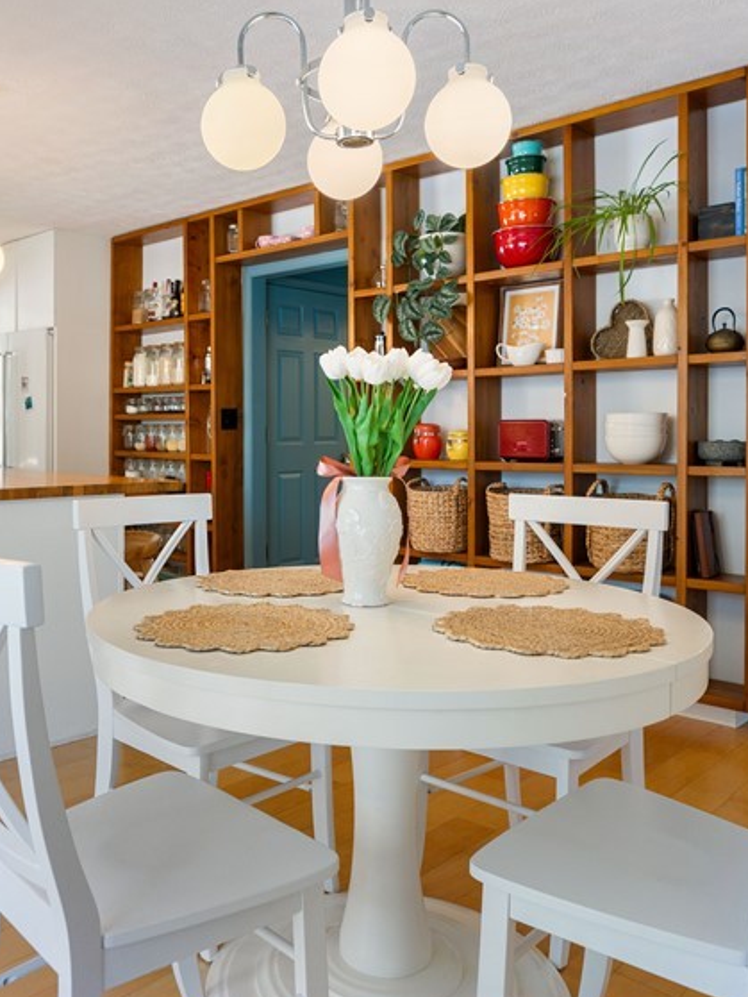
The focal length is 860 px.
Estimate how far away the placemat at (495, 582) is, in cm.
205.1
